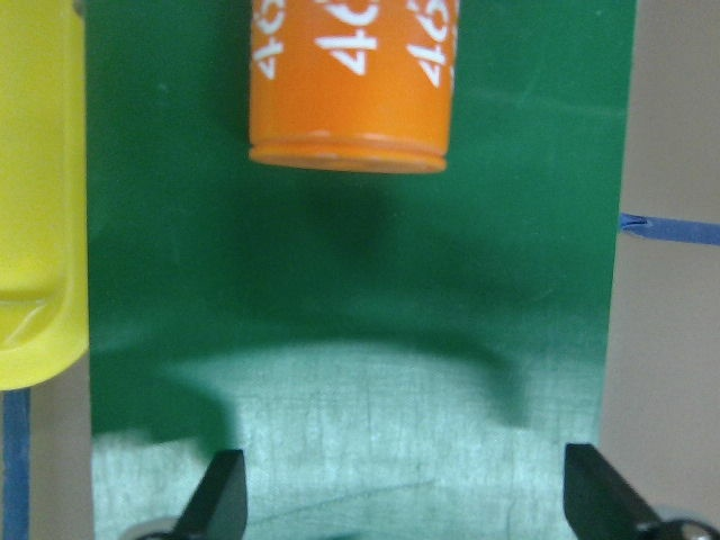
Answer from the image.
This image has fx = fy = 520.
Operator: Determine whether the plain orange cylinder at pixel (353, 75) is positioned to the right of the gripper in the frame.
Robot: no
